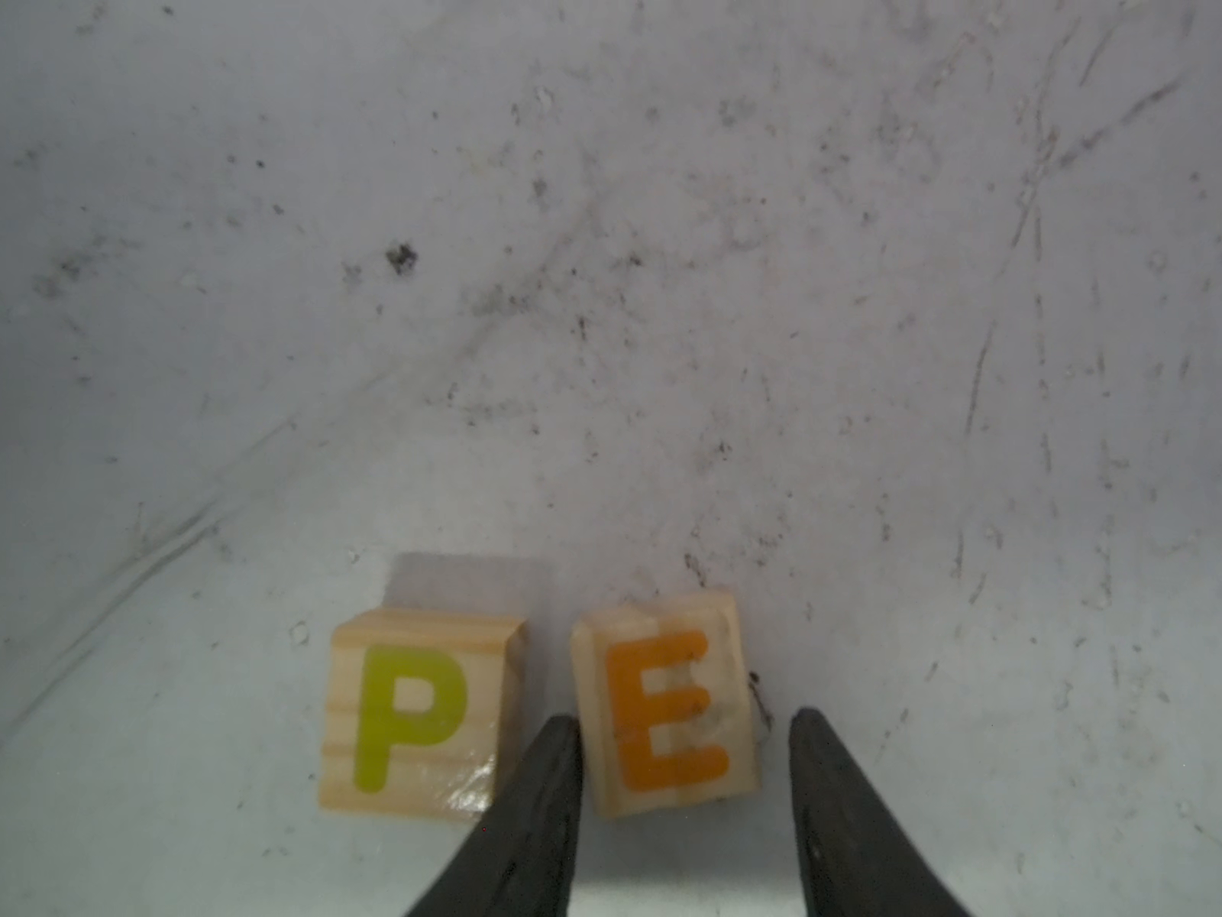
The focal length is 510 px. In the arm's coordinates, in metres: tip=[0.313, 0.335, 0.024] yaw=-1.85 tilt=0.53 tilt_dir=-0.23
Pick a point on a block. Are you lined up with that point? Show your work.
Block: at (657, 654)
Spot straight below the gripper: (685, 741)
Gap right in the picture ~ -0.005 m
Gap up in the picture ~ 0.017 m
Picture right, in the arm's axes = (cos(yaw), sin(yaw)) = (cos(-1.85), sin(-1.85)) = (-0.276, -0.961)
Picture up, in the arm's axes = (-sin(yaw), cos(yaw)) = (0.961, -0.276)
Move = gap right * picture right + gap up * picture up = -0.005 * (-0.276, -0.961) + 0.017 * (0.961, -0.276) = (0.018, 0.000) m
New position = tip + move = (0.313, 0.335) + (0.018, 0.000) = (0.331, 0.335) m
Length of the move = sqrt(0.018**2 + 0.000**2) = 0.018 m
Lined up (within 0.02 m)? 0.018 < 0.02, so yes
